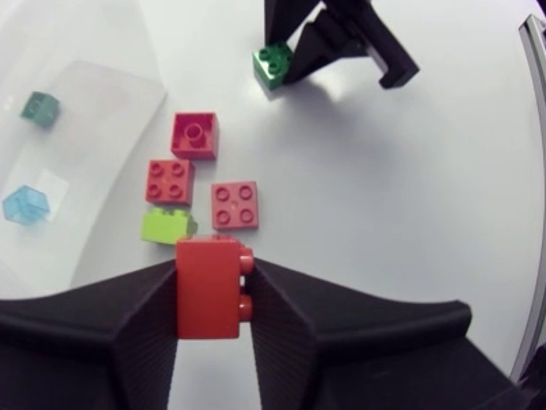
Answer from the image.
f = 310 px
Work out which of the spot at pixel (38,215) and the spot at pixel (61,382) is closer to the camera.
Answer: Looks like the spot at pixel (61,382).
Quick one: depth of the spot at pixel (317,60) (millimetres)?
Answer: I'd say 194 mm.
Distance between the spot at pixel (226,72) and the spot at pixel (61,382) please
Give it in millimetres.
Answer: Roughly 261 mm in a straight line.
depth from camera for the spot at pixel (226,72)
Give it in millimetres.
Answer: Maybe 251 mm.
